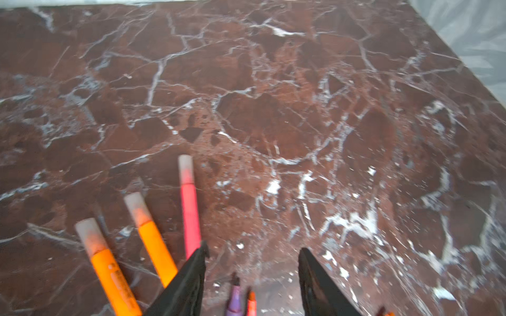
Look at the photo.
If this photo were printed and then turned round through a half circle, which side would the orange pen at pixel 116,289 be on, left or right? right
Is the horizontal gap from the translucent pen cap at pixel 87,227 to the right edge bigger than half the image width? yes
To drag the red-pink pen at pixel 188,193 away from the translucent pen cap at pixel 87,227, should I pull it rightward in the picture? yes
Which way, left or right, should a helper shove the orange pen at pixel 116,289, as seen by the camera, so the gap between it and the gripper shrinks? right
